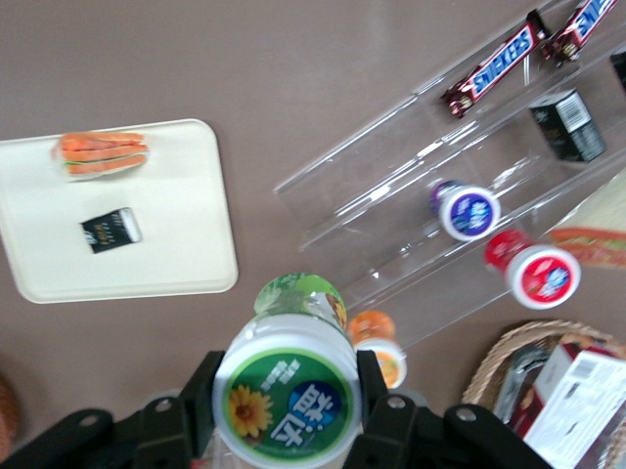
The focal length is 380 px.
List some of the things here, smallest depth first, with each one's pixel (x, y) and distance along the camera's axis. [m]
1. red and white bottle: [539, 276], 0.324 m
2. wrapped sandwich: [594, 233], 0.341 m
3. small black box: [563, 118], 0.375 m
4. orange and white bottle: [371, 329], 0.393 m
5. Snickers chocolate bar: [565, 45], 0.445 m
6. red and white box: [579, 389], 0.464 m
7. Snickers chocolate bar: [461, 97], 0.469 m
8. wrapped sandwich: [85, 154], 0.476 m
9. wicker basket: [483, 389], 0.553 m
10. clear plastic tray: [366, 220], 0.560 m
11. small black box: [117, 228], 0.563 m
12. white tray: [177, 198], 0.574 m

